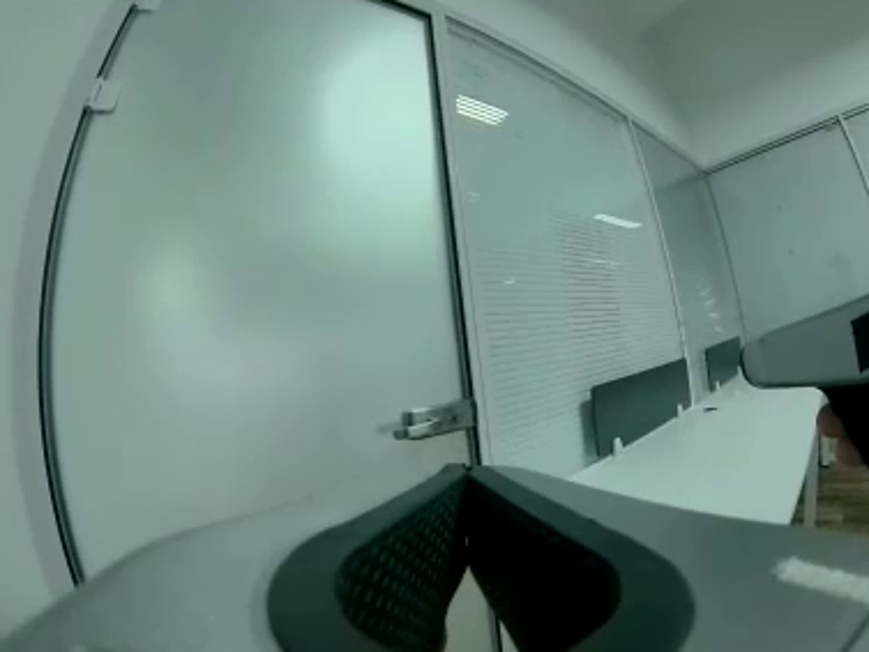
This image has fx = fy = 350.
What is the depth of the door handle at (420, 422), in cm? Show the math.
Actual size ≈ 19.8 cm
Edges: (389, 429), (473, 412)
Size in pixels = sqrt((473 - 389)^2 + (429 - 412)^2) = 86 px
Depth = focal length * actual size / size in pixels = 350 * 19.8 / 86 = 80.6 cm
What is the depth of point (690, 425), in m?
1.147
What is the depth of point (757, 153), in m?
2.140
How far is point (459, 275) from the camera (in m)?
0.872
